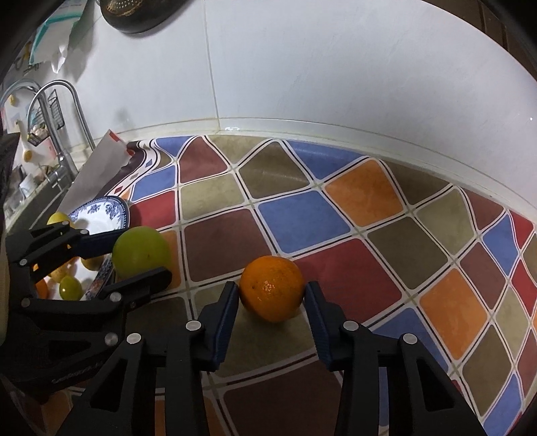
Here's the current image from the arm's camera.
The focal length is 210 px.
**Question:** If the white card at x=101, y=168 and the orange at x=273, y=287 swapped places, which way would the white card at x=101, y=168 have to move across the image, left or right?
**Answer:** Right.

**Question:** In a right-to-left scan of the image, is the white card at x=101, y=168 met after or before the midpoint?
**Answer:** After.

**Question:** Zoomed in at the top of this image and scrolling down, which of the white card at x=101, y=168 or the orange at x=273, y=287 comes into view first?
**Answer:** The white card.

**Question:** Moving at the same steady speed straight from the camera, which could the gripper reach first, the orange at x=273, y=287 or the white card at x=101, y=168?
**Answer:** The orange.

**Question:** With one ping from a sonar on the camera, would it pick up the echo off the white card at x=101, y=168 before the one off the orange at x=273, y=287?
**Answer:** No.

